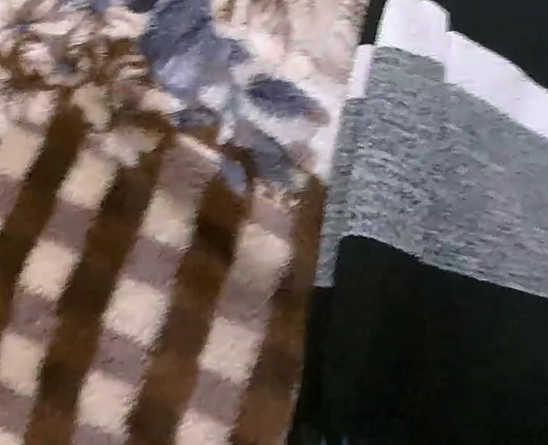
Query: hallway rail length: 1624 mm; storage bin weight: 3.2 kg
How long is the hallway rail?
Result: The hallway rail is 1624 mm long.
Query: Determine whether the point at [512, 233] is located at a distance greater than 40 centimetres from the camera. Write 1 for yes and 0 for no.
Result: 0
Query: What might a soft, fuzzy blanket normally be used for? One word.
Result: Warmth
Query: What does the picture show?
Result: A fuzzy brown and cream checked fabric with a floral section lies beside a folded fabric item with white, grey and black bands.
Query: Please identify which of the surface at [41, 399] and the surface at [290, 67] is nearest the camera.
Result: The surface at [41, 399].
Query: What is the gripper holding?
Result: No gripper is visible
